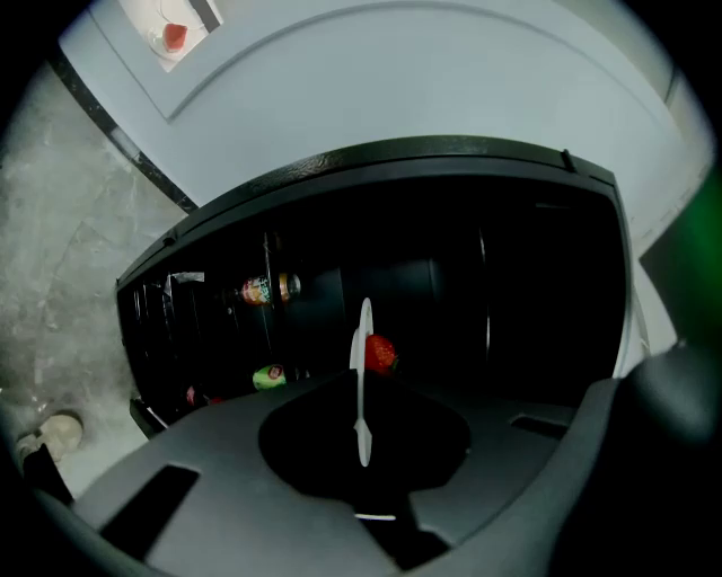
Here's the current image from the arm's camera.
The range from the camera to the spot at x=404, y=153 is 3.9 inches.
The camera sees the spot at x=328, y=165 at a depth of 4.2 inches.
In camera coordinates, the spot at x=392, y=141 has a depth of 3.8 inches.
